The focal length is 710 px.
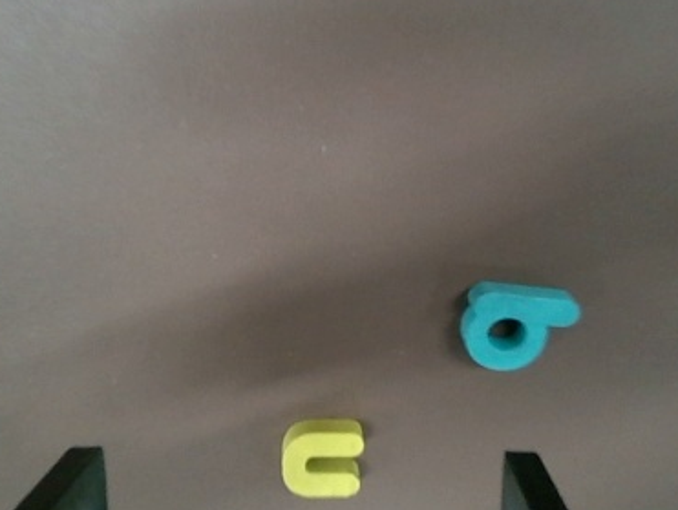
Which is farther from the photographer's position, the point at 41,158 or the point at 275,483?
the point at 275,483

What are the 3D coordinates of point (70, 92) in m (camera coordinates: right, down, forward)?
(-0.068, -0.041, 0.179)

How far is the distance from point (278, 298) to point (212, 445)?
0.052 metres

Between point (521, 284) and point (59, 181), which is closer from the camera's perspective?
point (59, 181)

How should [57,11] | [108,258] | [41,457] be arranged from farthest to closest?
[41,457] > [108,258] > [57,11]

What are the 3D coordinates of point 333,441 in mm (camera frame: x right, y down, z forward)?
(-2, 55, 213)

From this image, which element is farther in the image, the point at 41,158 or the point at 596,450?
the point at 596,450

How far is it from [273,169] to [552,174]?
0.078m

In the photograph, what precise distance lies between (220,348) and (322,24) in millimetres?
96

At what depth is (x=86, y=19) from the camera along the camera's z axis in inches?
6.82

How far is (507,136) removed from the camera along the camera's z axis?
0.192m

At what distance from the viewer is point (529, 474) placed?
13.6 cm

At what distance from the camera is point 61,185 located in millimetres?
187

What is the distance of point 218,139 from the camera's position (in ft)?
0.611

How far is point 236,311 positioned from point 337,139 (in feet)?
0.187

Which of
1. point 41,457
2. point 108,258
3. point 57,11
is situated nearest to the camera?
point 57,11

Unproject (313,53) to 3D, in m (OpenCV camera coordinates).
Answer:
(-0.007, -0.052, 0.180)

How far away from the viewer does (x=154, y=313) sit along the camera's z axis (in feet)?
0.663

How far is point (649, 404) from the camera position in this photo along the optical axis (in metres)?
0.226

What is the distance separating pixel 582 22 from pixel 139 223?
0.427 feet

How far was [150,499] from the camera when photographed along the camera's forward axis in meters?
0.224

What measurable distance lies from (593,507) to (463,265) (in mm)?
101

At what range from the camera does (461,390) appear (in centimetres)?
21.9
